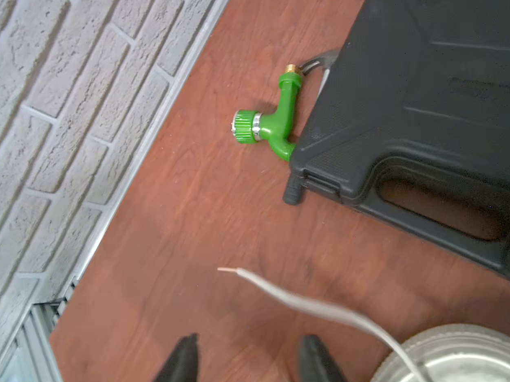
The black plastic case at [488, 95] sits seventeen centimetres from the camera.
Seen from the wrist camera, the black plastic case sits off the gripper axis vertically, at six centimetres up.
Measured sideways from the fingers, the position of the black plastic case is fifteen centimetres right.
